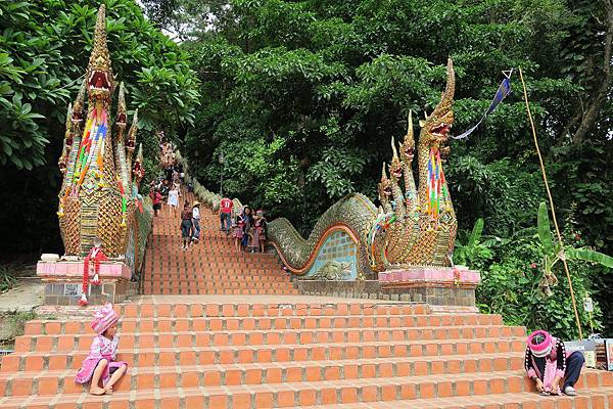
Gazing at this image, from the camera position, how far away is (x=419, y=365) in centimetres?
539

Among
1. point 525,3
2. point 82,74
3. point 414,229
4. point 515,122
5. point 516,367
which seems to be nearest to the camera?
point 516,367

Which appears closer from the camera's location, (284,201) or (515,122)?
(515,122)

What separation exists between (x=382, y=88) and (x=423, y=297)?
4.64 m

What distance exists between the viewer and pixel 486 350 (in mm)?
6215

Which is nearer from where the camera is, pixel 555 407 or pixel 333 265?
pixel 555 407

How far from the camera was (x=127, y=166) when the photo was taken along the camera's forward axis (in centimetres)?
775

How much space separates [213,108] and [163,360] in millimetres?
15327

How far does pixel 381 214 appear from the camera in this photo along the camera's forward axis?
8.76 m

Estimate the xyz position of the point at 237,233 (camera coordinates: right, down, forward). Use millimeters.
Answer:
(-1919, 810, 14195)

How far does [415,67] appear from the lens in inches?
402

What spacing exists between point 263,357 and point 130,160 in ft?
14.6

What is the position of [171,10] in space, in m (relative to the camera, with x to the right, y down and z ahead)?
(-4.09, -5.85, 15.41)

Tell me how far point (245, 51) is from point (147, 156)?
5089mm

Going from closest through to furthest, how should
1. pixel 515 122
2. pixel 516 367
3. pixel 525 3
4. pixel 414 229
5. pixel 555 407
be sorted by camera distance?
pixel 555 407 < pixel 516 367 < pixel 414 229 < pixel 515 122 < pixel 525 3

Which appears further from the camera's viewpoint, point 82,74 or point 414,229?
point 82,74

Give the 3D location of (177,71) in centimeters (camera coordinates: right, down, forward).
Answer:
(-244, -252, 964)

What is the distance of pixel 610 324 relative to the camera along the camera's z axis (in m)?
13.1

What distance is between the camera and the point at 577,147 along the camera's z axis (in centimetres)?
1380

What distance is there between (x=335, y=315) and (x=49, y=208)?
24.2 ft

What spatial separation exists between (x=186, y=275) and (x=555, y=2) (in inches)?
496

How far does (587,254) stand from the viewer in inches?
353

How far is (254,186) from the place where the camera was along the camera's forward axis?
1955 centimetres
